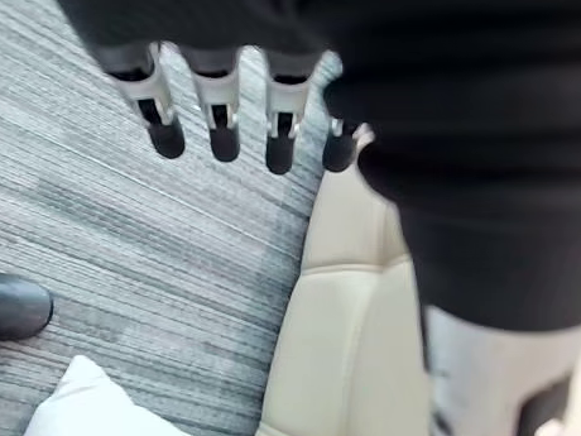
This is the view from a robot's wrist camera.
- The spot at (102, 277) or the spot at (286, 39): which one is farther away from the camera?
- The spot at (102, 277)
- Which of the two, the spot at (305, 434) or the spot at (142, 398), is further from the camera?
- The spot at (142, 398)
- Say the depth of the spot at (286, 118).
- About 0.166 m
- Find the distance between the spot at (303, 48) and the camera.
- About 0.073 m
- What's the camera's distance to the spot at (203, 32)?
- About 0.075 m
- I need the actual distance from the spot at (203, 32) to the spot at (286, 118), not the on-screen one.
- About 0.093 m
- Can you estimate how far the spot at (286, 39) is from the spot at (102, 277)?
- About 0.448 m
